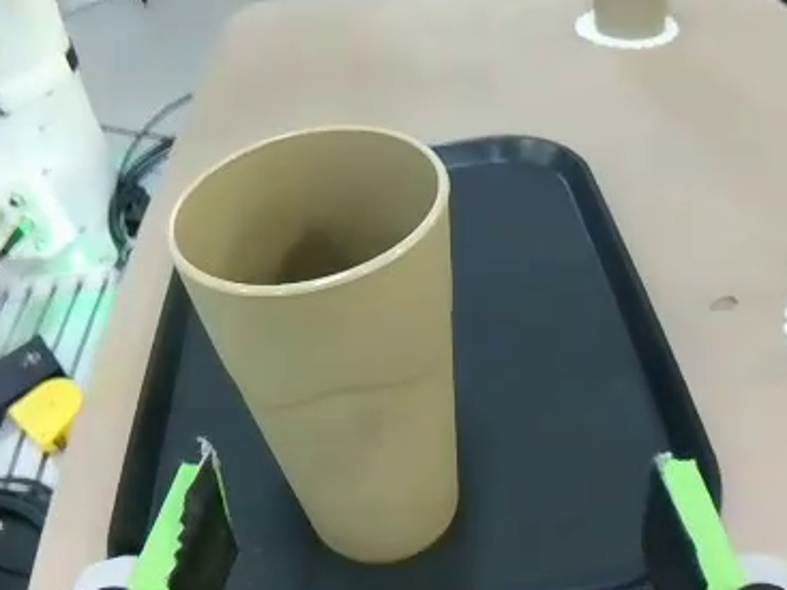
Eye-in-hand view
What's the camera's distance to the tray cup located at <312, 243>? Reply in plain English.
The distance from the camera to the tray cup located at <312, 243> is 0.283 meters.
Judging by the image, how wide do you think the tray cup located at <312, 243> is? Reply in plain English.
The width of the tray cup located at <312, 243> is 0.073 meters.
